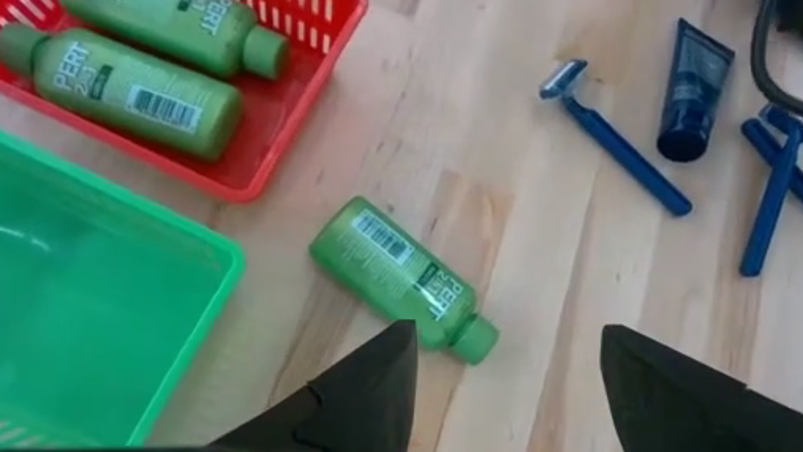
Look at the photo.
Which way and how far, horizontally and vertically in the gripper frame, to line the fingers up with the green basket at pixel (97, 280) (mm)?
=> left: 177 mm; down: 34 mm
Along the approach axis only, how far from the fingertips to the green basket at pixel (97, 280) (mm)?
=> 115 mm
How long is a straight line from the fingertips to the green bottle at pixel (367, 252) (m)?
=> 0.140 m
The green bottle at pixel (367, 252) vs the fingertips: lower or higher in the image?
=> higher
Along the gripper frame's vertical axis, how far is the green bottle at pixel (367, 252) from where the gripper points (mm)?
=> down: 24 mm
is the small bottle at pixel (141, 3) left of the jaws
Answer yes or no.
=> yes
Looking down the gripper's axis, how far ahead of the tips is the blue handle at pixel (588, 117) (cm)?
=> 21.2 cm
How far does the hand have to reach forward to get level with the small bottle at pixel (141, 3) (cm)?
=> 15.7 cm
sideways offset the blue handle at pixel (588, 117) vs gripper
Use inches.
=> right: 2.4 in
